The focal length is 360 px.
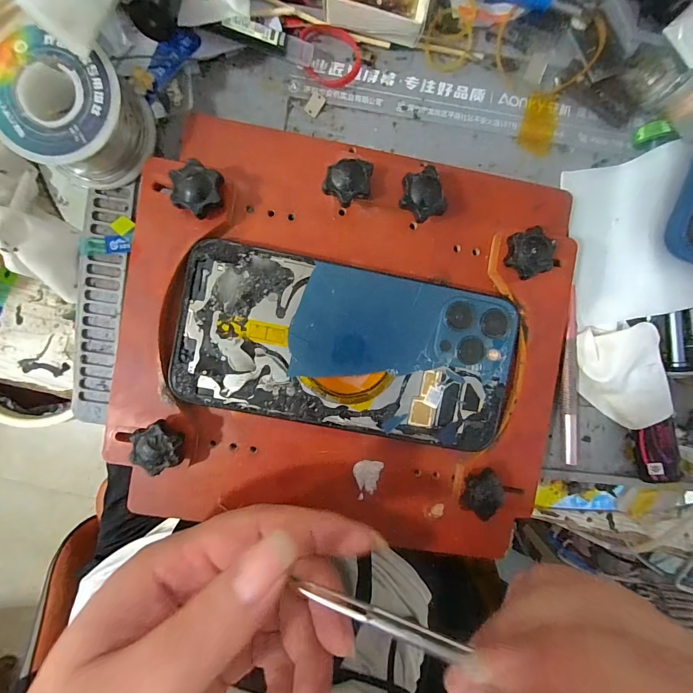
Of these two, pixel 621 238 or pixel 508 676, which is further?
pixel 621 238

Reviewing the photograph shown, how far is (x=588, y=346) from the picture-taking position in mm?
192

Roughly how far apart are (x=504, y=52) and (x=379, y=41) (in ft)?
0.213

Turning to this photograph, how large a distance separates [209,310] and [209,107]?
103 mm

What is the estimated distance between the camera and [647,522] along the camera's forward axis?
0.702 ft

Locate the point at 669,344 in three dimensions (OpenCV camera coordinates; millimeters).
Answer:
(175, -1, 194)

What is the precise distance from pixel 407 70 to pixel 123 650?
10.53 inches

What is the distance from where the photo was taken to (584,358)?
193 mm

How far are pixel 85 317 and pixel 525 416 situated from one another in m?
0.228

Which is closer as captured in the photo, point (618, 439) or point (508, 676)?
point (508, 676)

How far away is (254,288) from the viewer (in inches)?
6.64

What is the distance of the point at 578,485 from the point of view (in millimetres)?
205

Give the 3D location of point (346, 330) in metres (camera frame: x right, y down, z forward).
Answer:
(0.000, -0.008, 0.172)

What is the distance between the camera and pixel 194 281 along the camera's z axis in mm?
167

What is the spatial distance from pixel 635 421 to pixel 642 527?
7.4 centimetres

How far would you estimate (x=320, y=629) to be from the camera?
13.9cm

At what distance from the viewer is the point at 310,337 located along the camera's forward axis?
17.0 cm

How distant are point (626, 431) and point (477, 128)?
0.186 meters

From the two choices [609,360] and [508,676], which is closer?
[508,676]

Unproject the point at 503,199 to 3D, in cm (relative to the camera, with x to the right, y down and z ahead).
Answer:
(8.0, -7.4, 18.1)

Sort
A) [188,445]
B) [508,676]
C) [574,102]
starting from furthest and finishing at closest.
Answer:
[574,102]
[188,445]
[508,676]

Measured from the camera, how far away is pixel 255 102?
0.592 ft

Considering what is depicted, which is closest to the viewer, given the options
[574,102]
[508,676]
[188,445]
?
[508,676]
